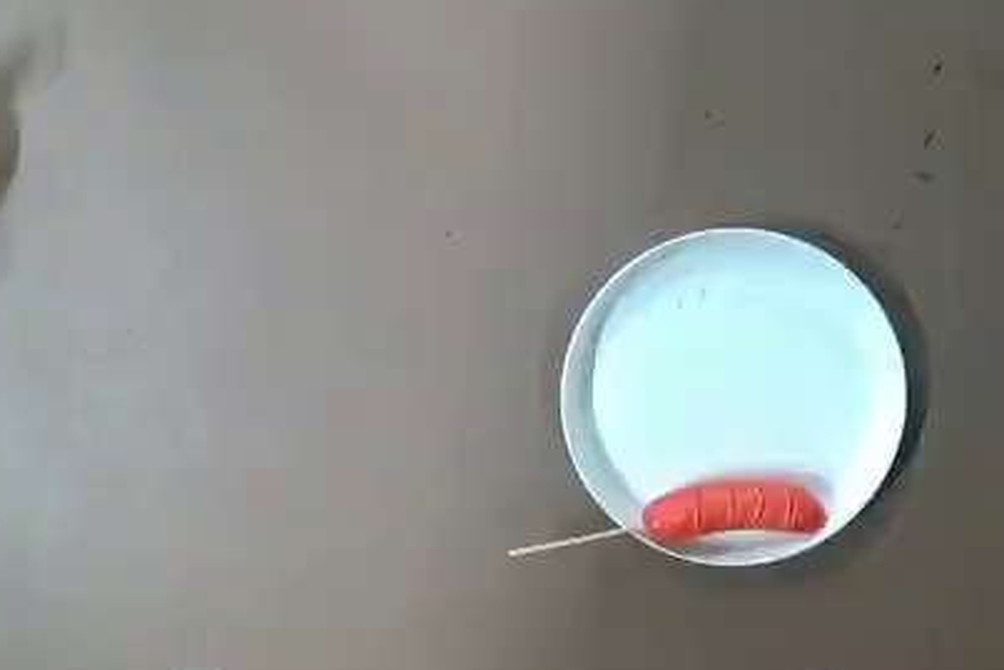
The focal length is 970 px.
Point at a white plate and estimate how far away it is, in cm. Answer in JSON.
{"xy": [733, 349], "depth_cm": 52.8}
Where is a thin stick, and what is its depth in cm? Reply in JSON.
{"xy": [606, 534], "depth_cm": 54.7}
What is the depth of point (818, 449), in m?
0.531
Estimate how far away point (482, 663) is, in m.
0.567
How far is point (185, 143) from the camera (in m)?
0.542
